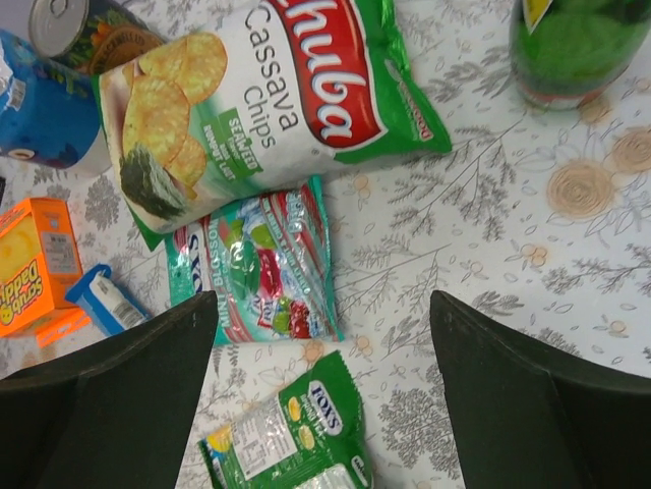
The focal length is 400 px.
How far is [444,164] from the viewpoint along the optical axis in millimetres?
305

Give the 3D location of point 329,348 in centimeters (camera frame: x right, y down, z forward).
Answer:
(0.3, 8.3, 33.4)

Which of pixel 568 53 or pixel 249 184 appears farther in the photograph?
pixel 249 184

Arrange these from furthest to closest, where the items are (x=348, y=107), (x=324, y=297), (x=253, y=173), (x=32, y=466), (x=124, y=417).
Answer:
(x=324, y=297), (x=253, y=173), (x=348, y=107), (x=124, y=417), (x=32, y=466)

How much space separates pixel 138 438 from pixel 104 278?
0.371 m

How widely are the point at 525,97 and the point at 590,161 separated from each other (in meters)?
0.062

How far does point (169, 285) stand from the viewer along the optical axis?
38.3 centimetres

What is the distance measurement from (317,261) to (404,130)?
0.118 meters

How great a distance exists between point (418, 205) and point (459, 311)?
0.201 metres

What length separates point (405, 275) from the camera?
1.024 ft

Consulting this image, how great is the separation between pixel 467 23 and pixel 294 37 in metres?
0.139

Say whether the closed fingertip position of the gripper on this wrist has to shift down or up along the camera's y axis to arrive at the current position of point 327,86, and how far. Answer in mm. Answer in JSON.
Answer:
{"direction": "up", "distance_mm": 127}

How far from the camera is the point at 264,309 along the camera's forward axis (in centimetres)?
33.3

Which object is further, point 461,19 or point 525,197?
point 461,19

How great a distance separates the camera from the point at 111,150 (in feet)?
1.013

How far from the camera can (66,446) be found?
6.4 cm

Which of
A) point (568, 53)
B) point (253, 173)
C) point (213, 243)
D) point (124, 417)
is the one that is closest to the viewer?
point (124, 417)

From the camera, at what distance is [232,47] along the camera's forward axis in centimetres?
27.2

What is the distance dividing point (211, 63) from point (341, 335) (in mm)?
218

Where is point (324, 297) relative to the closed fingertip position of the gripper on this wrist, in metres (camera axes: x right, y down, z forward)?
(0.001, 0.019, 0.168)

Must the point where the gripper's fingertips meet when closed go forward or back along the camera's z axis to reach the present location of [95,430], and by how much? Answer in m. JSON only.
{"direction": "back", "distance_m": 0.077}

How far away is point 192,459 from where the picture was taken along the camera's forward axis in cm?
38.4

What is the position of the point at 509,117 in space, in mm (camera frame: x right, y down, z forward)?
(133, -95, 288)

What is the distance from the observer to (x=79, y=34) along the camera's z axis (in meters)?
0.320

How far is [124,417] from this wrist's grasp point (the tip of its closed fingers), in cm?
8.0

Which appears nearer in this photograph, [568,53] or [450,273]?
[568,53]

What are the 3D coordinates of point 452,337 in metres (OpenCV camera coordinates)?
(0.039, 0.028, 0.124)
